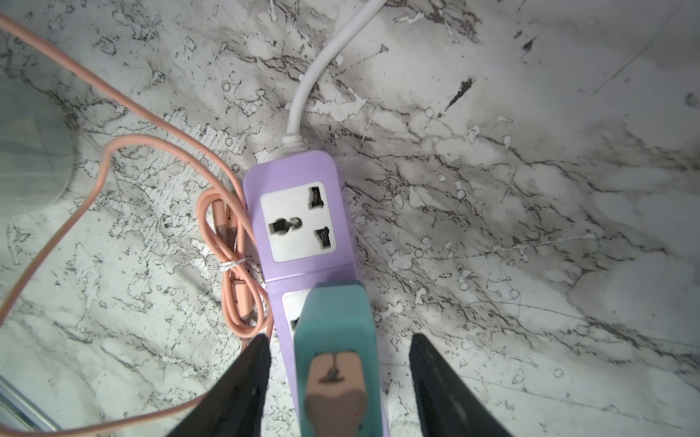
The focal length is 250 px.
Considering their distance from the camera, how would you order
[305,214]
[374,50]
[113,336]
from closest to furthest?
[305,214], [374,50], [113,336]

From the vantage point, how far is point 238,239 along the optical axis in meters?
0.15

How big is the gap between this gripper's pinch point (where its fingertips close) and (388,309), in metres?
0.07

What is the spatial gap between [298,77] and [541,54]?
13.5 cm

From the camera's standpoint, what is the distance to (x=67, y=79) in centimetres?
16.2

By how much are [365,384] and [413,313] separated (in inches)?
3.20

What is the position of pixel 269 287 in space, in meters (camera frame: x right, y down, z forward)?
(-0.036, 0.035, 0.123)

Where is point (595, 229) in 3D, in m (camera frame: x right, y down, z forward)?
(0.143, 0.010, 0.137)

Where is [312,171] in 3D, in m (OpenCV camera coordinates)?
(-0.013, -0.018, 0.115)

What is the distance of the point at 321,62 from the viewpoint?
14.0cm

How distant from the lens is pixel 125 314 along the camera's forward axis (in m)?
0.17

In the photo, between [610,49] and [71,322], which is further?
[71,322]

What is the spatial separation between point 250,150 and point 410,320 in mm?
142

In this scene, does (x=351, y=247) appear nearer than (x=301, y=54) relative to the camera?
Yes

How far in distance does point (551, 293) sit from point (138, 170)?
269mm

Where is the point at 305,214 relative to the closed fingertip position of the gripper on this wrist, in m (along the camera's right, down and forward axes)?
(-0.018, -0.050, 0.022)

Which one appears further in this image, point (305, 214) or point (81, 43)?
point (81, 43)

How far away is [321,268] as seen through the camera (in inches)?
4.68

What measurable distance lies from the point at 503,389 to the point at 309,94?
0.681ft

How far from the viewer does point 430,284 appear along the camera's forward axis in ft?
0.49

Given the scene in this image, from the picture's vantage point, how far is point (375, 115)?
5.65 inches

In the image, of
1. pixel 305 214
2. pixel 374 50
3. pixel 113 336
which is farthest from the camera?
pixel 113 336

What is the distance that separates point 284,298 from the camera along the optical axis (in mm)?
122

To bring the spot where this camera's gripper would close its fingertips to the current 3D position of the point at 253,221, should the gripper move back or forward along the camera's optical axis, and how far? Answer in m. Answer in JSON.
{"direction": "forward", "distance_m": 0.025}

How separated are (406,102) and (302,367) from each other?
0.437 ft

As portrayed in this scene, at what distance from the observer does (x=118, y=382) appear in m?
0.18

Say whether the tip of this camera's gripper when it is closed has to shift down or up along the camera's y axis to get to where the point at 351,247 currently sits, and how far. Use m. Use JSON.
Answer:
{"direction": "up", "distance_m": 0.035}
